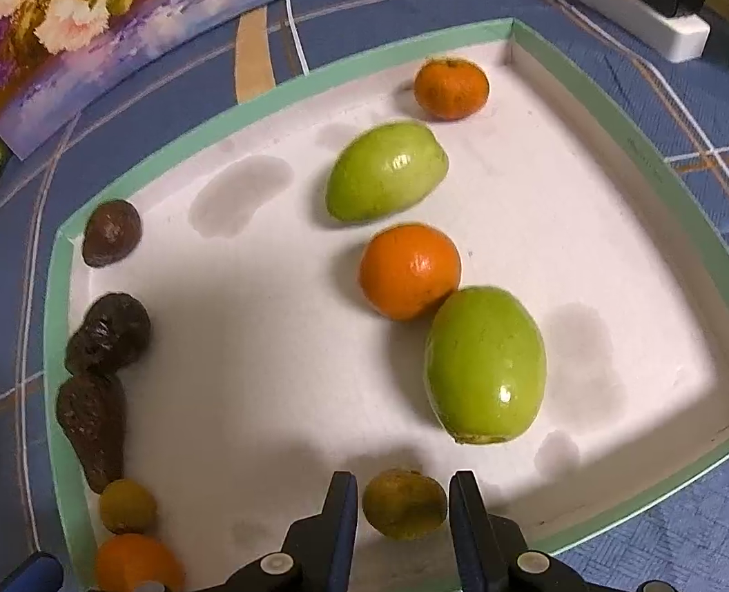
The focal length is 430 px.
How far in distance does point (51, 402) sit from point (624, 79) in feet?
1.142

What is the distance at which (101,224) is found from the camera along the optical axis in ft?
0.647

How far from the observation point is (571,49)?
0.687 ft

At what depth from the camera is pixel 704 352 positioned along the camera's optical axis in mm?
127

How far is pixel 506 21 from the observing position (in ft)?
0.624

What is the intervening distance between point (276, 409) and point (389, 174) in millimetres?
99

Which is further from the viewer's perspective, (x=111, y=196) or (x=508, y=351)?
(x=111, y=196)

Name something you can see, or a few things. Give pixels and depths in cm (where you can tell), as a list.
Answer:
- power strip [636,5]
- orange [135,564]: 11.7 cm
- small olive fruit [404,504]: 10.8 cm
- small brownish fruit [128,507]: 13.7 cm

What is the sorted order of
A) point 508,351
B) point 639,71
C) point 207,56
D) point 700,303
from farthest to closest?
point 207,56 > point 639,71 > point 700,303 > point 508,351

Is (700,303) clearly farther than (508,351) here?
Yes

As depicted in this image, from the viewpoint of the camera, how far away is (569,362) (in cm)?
14.0

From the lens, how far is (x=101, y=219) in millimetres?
197

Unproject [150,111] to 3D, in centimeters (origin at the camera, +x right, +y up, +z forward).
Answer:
(-16.5, 15.0, 27.8)

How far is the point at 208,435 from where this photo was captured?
0.161 m

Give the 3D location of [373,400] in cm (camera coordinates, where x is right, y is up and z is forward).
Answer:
(0.3, -3.8, 15.1)

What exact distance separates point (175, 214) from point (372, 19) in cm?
19.0

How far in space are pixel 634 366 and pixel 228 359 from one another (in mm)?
163

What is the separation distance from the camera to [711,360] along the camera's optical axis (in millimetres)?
125
